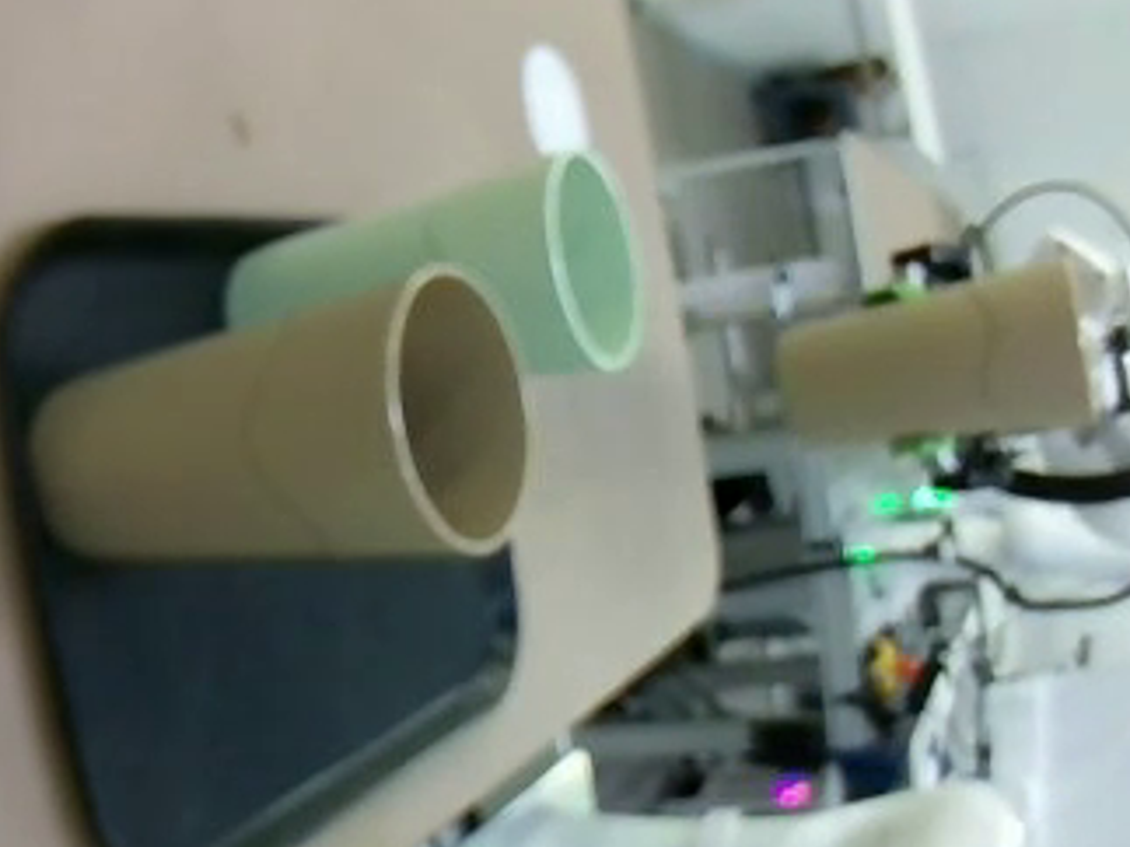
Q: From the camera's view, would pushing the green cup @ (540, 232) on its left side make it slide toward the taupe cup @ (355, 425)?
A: no
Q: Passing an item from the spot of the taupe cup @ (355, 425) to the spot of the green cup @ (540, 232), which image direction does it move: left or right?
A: right
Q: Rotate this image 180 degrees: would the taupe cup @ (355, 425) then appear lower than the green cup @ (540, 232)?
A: no
